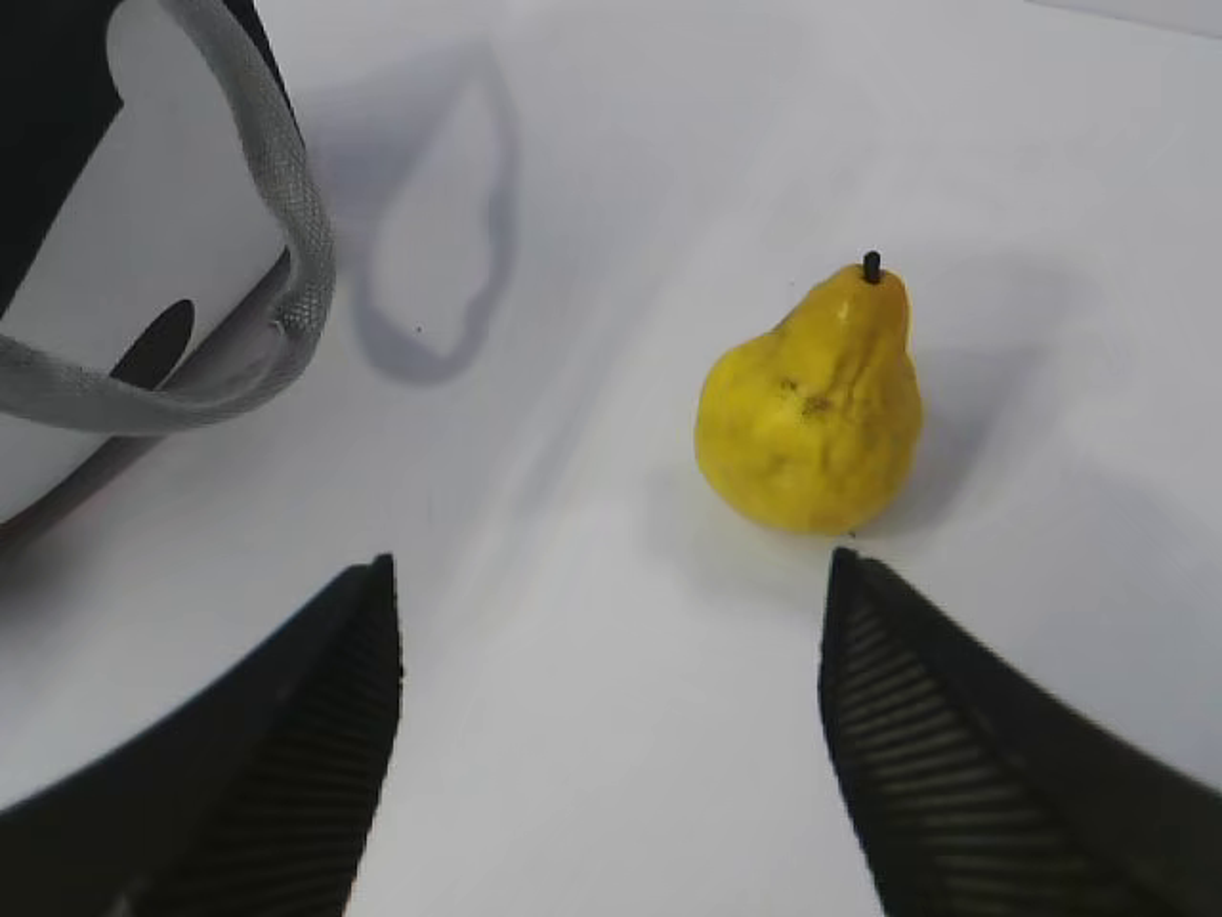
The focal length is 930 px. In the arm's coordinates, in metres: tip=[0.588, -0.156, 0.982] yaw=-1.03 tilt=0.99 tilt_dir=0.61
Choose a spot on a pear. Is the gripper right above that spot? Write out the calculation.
Pear: at (812, 411)
Where the gripper would land: (660, 841)
Error right in the picture: about 0.051 m
Error up in the picture: about 0.105 m
Picture right, in the arm's axes = (cos(yaw), sin(yaw)) = (cos(-1.03), sin(-1.03)) = (0.515, -0.857)
Picture up, in the arm's axes = (-sin(yaw), cos(yaw)) = (0.857, 0.515)
Move = error right * picture right + error up * picture up = 0.051 * (0.515, -0.857) + 0.105 * (0.857, 0.515) = (0.116, 0.010) m
New position = tip + move = (0.588, -0.156) + (0.116, 0.010) = (0.704, -0.146) m
Length of the move = sqrt(0.116^2 + 0.010^2) = 0.116 m
Lined up (within 0.02 m)? 0.116 >= 0.02, so no
